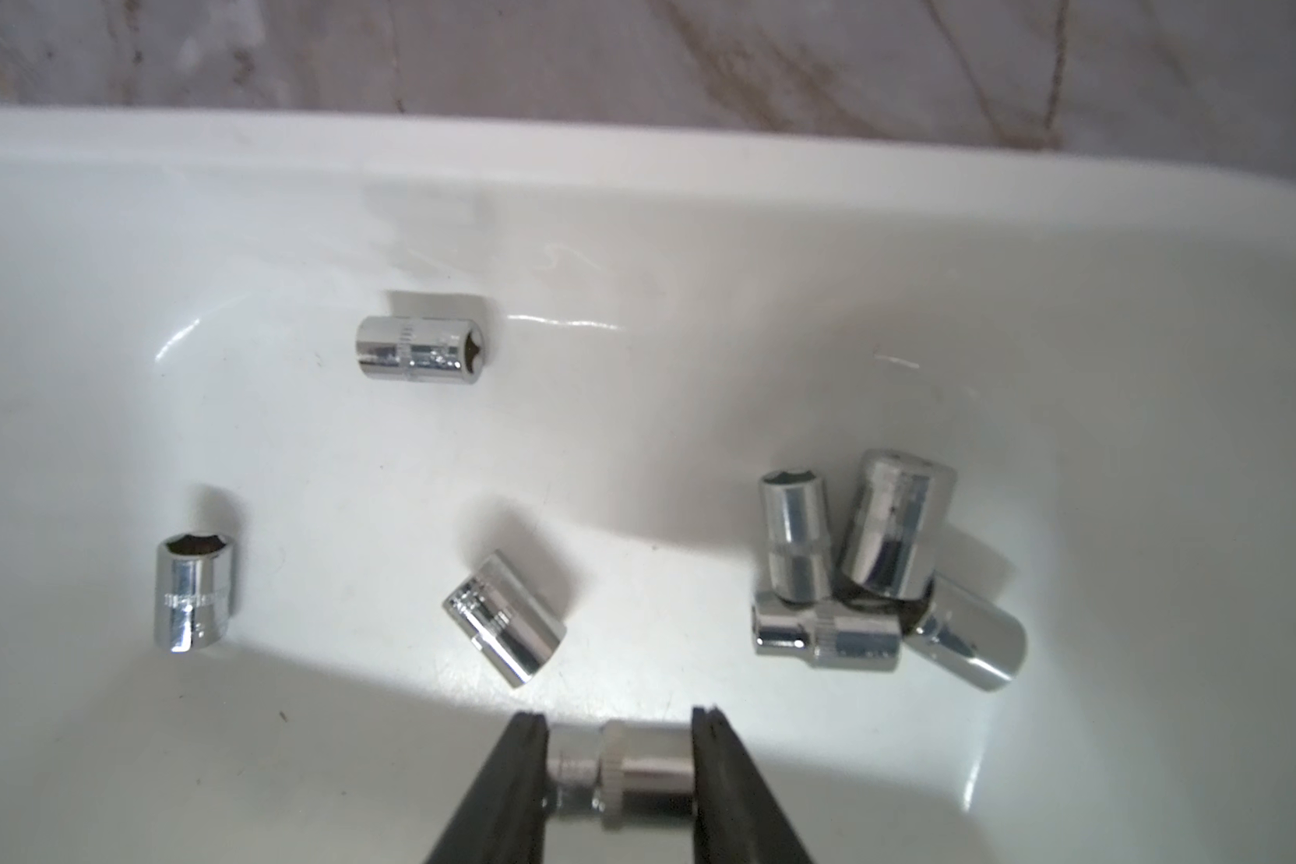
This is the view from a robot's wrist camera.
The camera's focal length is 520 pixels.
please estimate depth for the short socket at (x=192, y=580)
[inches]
The depth of the short socket at (x=192, y=580) is 5.3 inches.

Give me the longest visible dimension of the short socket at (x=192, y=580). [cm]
Along its longest axis, the short socket at (x=192, y=580) measures 2.9 centimetres.

